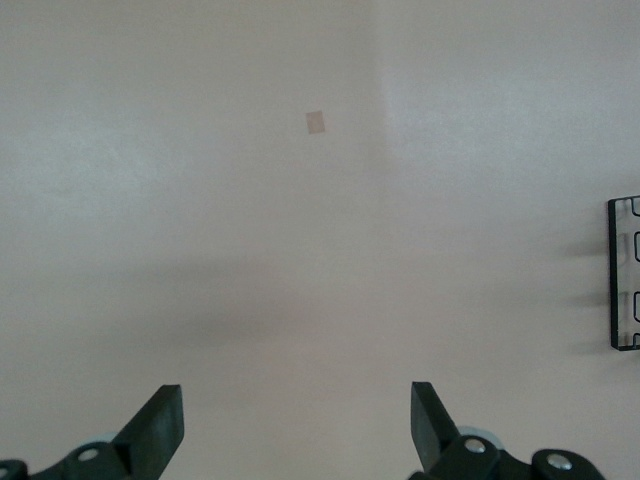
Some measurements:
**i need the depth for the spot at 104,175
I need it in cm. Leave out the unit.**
56.6

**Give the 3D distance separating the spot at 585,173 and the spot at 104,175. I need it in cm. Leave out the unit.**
69.4

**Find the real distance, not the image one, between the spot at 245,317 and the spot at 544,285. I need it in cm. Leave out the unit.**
44.8

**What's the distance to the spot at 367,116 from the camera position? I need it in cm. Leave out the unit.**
54.3

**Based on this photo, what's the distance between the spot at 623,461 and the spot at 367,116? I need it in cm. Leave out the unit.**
66.0

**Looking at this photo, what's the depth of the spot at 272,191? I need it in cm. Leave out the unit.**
56.2

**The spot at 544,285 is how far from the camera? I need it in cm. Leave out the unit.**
56.8

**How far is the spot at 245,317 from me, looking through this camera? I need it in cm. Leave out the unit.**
59.0

